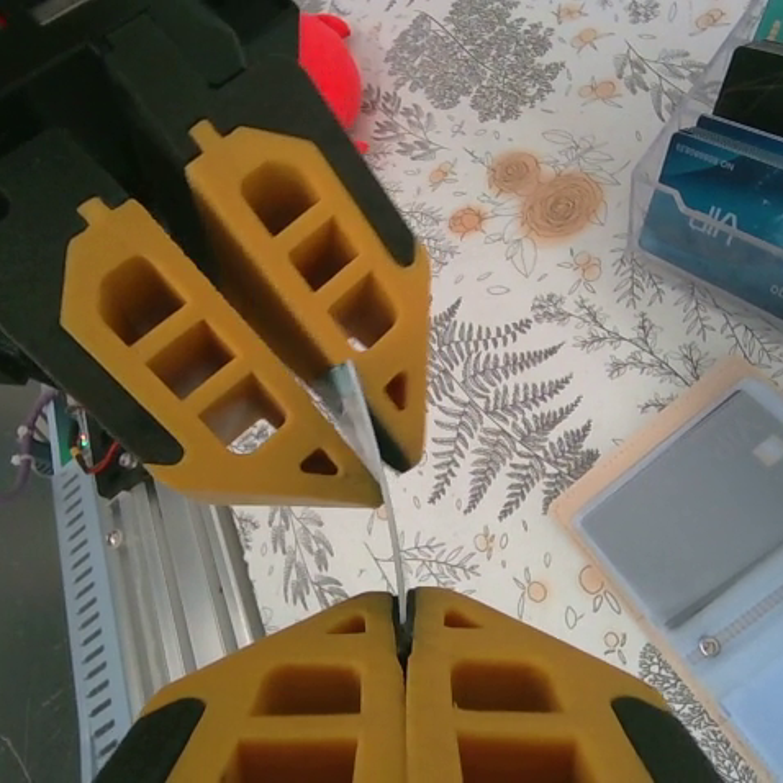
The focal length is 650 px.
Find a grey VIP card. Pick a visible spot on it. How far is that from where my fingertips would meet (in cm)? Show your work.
Where the fingertips would meet: pixel (405, 623), depth ~ 9.4 cm
Grey VIP card: pixel (729, 488), depth ~ 24.9 cm
Forward = object depth - fingertip depth = 24.9 - 9.4 = 15.5 cm
Right of the fingertips ~ 12.7 cm
Down from the fingertips ~ 0.5 cm
Distance = sqrt(forward**2 + right**2 + down**2) = sqrt(15.5**2 + 12.7**2 + 0.5**2) = 20.0 cm
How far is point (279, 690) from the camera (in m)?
0.072
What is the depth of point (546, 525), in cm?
28.9
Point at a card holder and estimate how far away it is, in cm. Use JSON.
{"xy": [780, 598], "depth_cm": 23.0}
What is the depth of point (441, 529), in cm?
31.2
